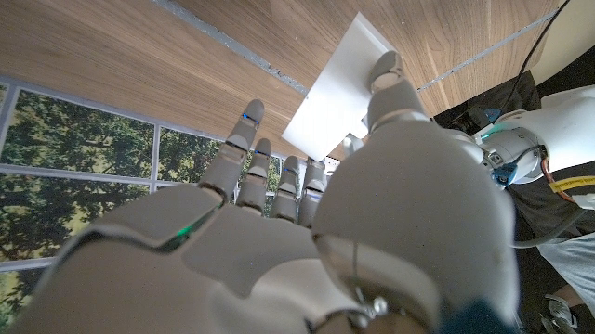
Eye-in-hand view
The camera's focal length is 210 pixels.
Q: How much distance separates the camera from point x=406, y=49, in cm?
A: 44.5 centimetres
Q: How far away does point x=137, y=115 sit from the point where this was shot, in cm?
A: 44.8 centimetres
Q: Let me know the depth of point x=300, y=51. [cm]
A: 39.5 centimetres
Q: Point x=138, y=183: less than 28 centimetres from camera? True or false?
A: false
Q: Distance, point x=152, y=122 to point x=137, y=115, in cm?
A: 3.0 centimetres
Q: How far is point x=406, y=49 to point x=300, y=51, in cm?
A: 23.4 centimetres
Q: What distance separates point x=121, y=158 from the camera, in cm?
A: 40.9 centimetres
